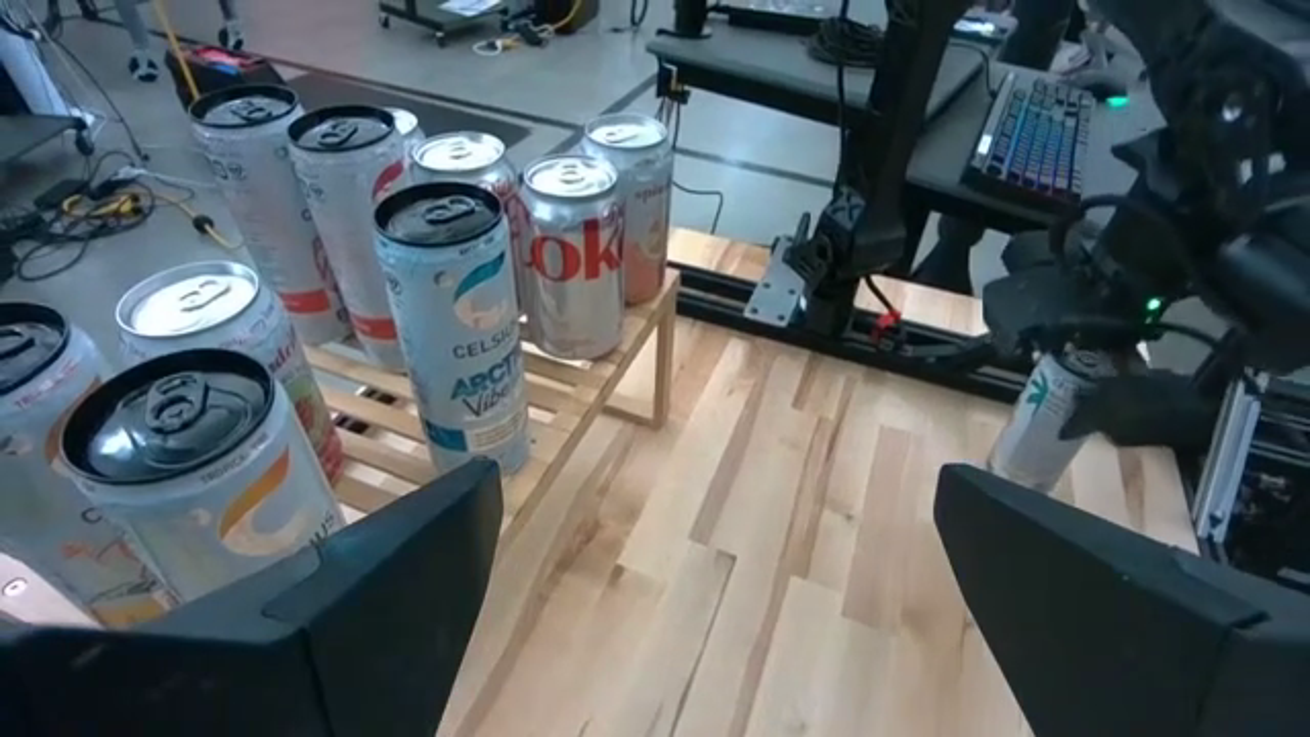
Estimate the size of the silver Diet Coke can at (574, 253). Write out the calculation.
Real size ~ 12.7 cm
Edge pixels: (572, 154), (578, 356)
Size in the image = sqrt((578 - 572)**2 + (356 - 154)**2) = 202 px
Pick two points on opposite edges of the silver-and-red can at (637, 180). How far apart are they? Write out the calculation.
Real size ~ 11.7 cm
Edge pixels: (618, 113), (665, 275)
Size in the image = sqrt((665 - 618)**2 + (275 - 113)**2) = 169 px
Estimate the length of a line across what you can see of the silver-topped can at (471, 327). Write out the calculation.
Real size ~ 5.2 cm
Edge pixels: (401, 335), (516, 322)
Size in the image = sqrt((516 - 401)**2 + (335 - 322)**2) = 116 px
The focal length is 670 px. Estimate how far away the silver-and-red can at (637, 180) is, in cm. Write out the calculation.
Depth = focal length * real size / size in the image = 670 * 11.7 / 169 = 46.4 cm
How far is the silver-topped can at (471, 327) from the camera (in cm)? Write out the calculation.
Depth = focal length * real size / size in the image = 670 * 5.2 / 116 = 30.0 cm
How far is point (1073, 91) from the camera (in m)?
1.128
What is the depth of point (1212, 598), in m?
0.062
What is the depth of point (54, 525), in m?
0.226
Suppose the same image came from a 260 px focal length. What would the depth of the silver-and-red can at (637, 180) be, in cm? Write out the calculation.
Depth = focal length * real size / size in the image = 260 * 11.7 / 169 = 18.0 cm
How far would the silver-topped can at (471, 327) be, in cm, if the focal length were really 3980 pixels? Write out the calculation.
Depth = focal length * real size / size in the image = 3980 * 5.2 / 116 = 178.4 cm
